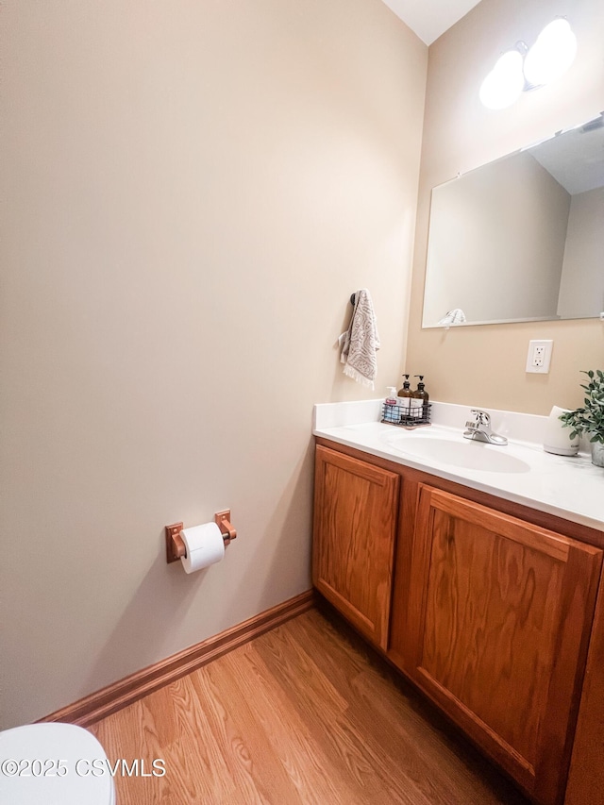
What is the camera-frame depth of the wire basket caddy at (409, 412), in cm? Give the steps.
Opposite edges: (381, 410), (430, 415)
Physical size across the line of sight ≈ 23.3 cm
Apparent size = √((430 − 381)² + (415 − 410)²) = 49 px
Focal length ≈ 320 px
Distance = focal length × physical size ÷ apparent size = 320 × 23.3 ÷ 49 = 152.2 cm
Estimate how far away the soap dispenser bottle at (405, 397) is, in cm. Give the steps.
Opposite edges: (407, 374), (402, 415)
Physical size across the line of sight ≈ 20.3 cm
Apparent size = √((407 − 402)² + (415 − 374)²) = 41 px
Distance = focal length × physical size ÷ apparent size = 320 × 20.3 ÷ 41 = 158.4 cm
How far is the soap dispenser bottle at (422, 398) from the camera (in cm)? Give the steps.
Opposite edges: (416, 375), (426, 423)
Physical size across the line of sight ≈ 23.8 cm
Apparent size = √((426 − 416)² + (423 − 375)²) = 49 px
Distance = focal length × physical size ÷ apparent size = 320 × 23.8 ÷ 49 = 155.4 cm
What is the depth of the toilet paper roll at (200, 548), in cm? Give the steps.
Opposite edges: (181, 558), (225, 547)
Physical size across the line of sight ≈ 14.7 cm
Apparent size = √((225 − 181)² + (558 − 547)²) = 45 px
Distance = focal length × physical size ÷ apparent size = 320 × 14.7 ÷ 45 = 104.5 cm
